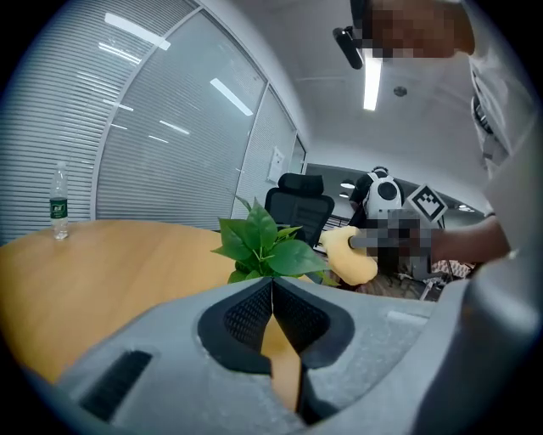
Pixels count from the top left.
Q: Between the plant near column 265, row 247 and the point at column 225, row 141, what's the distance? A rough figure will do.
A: 114 cm
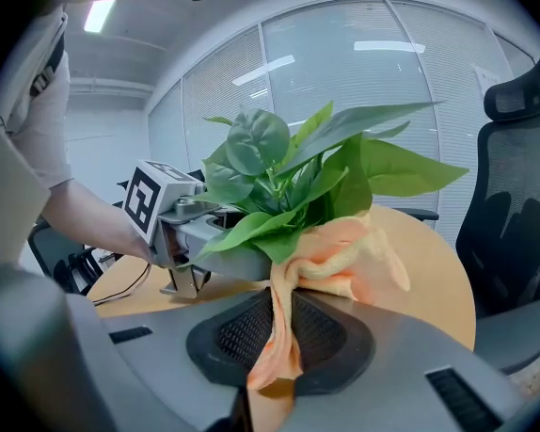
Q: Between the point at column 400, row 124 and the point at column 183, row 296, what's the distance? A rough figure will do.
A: 121 cm
